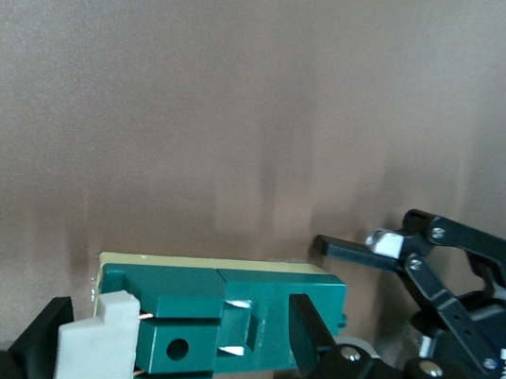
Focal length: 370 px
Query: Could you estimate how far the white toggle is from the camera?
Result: 124 millimetres
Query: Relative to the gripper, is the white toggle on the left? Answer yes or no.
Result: yes
